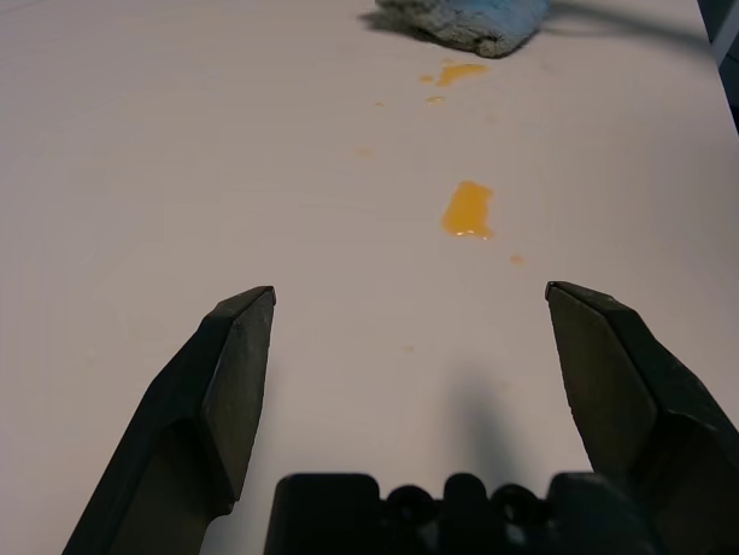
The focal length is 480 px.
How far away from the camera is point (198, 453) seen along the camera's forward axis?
0.262 feet

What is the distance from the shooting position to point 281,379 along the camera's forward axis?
168 mm

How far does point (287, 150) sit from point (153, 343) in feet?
0.478

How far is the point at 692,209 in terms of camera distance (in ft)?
0.838

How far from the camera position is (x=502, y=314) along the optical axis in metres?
0.195

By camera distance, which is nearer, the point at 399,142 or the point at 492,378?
the point at 492,378

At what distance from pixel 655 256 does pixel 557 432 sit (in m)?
0.119

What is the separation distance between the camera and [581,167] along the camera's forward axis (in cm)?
28.2

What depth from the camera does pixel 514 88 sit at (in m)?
0.357

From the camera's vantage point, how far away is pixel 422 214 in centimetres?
24.1

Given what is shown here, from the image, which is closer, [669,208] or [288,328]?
[288,328]

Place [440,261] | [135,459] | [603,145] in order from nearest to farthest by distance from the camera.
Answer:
[135,459] < [440,261] < [603,145]

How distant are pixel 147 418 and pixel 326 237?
15.6cm

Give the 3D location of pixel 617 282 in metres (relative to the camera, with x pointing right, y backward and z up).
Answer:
(0.111, -0.211, -0.002)

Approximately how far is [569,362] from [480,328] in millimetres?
78

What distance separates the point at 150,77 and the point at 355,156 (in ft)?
0.586

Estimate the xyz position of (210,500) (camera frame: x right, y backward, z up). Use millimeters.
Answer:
(-29, -86, -40)

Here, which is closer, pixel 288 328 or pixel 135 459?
pixel 135 459

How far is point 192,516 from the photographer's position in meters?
0.080

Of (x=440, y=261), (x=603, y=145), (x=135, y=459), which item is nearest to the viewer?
(x=135, y=459)

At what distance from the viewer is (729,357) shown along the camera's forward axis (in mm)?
183

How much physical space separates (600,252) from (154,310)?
20.1 centimetres

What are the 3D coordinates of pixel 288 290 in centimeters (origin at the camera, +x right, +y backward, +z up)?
(-3.4, -19.9, -0.5)
